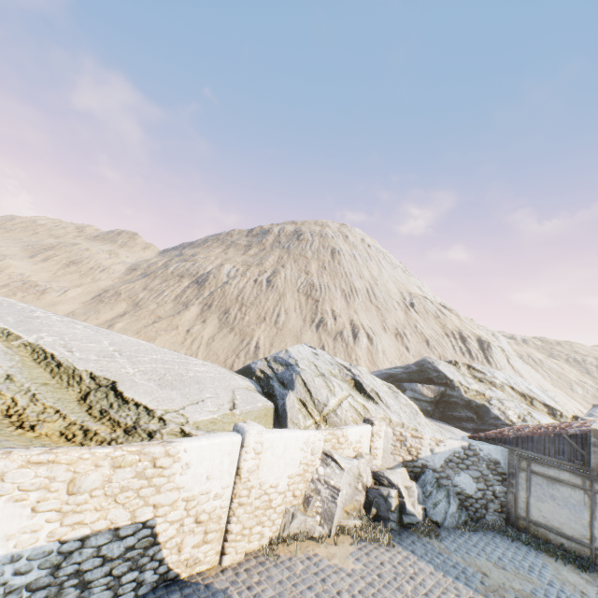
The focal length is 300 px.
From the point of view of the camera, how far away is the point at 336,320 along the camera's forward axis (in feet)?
165

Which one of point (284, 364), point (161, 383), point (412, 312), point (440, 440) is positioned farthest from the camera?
point (412, 312)

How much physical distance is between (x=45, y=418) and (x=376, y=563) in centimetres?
1008

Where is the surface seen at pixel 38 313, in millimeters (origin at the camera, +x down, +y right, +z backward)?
(537, -9655, -11094)

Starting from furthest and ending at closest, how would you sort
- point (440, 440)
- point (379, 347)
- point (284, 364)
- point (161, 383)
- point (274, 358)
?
point (379, 347)
point (274, 358)
point (284, 364)
point (440, 440)
point (161, 383)

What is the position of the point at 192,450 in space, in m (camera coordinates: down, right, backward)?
(3.56, -2.51, -7.02)

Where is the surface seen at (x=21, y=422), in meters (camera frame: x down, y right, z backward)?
(3.30, -7.39, -7.97)

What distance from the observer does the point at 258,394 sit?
13.2 metres

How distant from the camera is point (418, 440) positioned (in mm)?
12461

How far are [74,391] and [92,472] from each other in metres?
4.65

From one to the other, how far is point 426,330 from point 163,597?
2205 inches

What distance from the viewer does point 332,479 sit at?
9.90 metres

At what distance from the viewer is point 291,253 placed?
7200 centimetres

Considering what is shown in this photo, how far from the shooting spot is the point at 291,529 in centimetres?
891

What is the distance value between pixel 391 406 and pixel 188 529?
11192 mm

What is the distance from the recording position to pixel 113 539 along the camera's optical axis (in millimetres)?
5887

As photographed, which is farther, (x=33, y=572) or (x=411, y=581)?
(x=411, y=581)

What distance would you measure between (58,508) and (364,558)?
7.93 metres

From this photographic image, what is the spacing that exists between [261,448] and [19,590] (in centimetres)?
491

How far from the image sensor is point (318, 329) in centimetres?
4775

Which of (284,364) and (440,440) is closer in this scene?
(440,440)

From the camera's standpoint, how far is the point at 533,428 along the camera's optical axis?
48.0 feet

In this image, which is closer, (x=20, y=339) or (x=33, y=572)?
(x=33, y=572)
